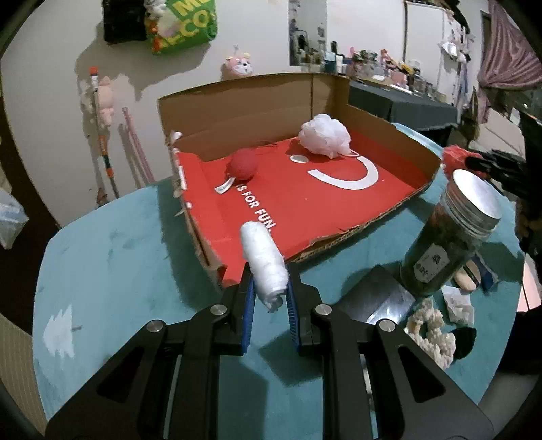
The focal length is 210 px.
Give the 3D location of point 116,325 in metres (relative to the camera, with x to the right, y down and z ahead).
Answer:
(-0.163, 0.117, 0.154)

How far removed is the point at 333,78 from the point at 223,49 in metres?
0.835

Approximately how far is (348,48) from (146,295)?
5.606 feet

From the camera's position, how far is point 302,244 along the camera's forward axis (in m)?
0.221

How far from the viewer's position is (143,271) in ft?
0.675

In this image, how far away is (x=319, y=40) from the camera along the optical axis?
0.968 meters

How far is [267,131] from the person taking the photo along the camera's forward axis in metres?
0.375

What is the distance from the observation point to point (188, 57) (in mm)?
768

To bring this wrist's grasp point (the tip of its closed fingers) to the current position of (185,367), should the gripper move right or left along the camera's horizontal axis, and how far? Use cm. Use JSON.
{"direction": "left", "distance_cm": 2.4}

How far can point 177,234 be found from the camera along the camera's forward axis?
0.803ft

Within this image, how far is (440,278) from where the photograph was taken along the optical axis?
0.134 metres

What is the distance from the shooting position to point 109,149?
847mm

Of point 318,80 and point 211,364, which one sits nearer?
point 211,364

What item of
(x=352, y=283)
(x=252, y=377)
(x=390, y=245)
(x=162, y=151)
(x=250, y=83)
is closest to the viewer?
(x=252, y=377)

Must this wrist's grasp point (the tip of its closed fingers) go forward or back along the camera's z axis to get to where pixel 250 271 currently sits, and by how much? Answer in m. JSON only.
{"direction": "back", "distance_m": 0.024}

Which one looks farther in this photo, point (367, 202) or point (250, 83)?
point (250, 83)

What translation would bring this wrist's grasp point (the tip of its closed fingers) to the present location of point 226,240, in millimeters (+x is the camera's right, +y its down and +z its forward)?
(-43, -10, 81)

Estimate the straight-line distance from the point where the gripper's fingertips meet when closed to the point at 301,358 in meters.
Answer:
0.089

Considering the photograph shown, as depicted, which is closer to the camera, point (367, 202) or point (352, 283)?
point (352, 283)

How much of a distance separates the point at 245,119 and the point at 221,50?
0.869m

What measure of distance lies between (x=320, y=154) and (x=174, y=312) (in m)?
0.319

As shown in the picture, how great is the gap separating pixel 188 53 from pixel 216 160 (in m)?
0.873

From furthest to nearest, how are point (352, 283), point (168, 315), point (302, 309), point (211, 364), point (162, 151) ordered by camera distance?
point (162, 151), point (352, 283), point (168, 315), point (302, 309), point (211, 364)

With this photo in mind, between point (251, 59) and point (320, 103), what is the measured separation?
2.803ft

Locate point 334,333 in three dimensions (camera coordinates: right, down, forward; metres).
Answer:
(0.022, 0.040, 0.061)

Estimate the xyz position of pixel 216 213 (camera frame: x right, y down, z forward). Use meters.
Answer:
(-0.062, -0.003, 0.241)

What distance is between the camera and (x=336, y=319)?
6.9 cm
